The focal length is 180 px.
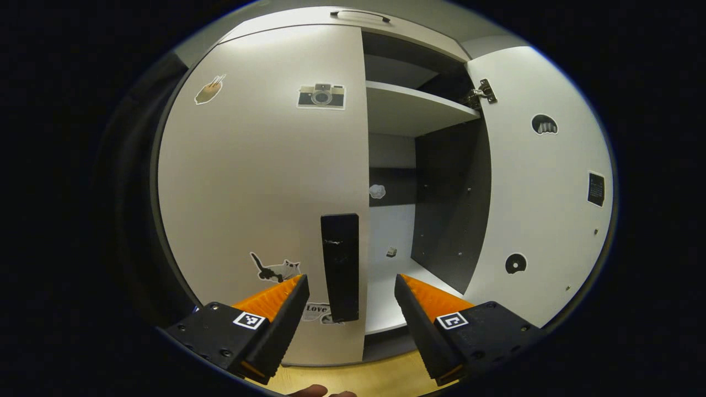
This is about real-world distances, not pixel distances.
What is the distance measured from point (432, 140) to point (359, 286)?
0.42m

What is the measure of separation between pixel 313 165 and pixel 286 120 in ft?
0.19

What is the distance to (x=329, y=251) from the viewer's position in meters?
0.14

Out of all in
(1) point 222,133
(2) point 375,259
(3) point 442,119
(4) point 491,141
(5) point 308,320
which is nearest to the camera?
(1) point 222,133

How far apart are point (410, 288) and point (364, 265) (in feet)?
0.18

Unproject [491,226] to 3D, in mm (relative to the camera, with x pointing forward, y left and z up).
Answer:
(238, -246, -50)

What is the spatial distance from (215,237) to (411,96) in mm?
327

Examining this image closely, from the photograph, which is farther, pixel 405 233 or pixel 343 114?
pixel 405 233

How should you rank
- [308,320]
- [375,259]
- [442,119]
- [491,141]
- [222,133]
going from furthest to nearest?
1. [375,259]
2. [442,119]
3. [491,141]
4. [308,320]
5. [222,133]

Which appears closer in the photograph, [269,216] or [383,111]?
[269,216]

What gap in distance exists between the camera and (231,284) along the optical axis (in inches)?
5.84

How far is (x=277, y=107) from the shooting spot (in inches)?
5.36

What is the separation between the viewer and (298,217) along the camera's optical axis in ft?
0.52

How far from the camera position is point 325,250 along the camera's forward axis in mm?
135

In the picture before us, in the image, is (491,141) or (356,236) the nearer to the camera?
(356,236)

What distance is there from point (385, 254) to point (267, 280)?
408mm

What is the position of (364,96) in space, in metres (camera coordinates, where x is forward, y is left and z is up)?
(0.155, -0.013, 0.126)

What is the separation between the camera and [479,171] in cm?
26.7

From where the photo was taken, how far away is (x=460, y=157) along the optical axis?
31.3 cm

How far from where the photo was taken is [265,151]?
14.1 centimetres

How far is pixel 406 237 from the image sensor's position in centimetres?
51.3

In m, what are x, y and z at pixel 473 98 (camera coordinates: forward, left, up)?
(0.225, -0.237, 0.229)

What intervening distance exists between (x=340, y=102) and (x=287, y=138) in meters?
0.07
